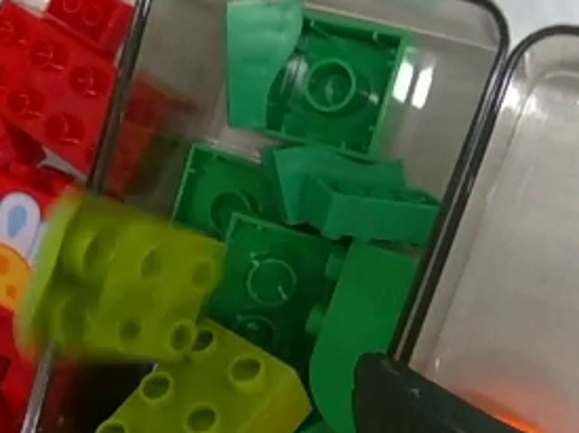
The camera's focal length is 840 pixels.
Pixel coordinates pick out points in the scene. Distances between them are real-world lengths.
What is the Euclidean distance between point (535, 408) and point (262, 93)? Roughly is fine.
106 mm

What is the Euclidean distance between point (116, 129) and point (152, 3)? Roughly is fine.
29 mm

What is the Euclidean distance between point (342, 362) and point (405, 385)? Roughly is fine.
72 mm

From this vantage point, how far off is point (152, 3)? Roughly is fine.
186 mm

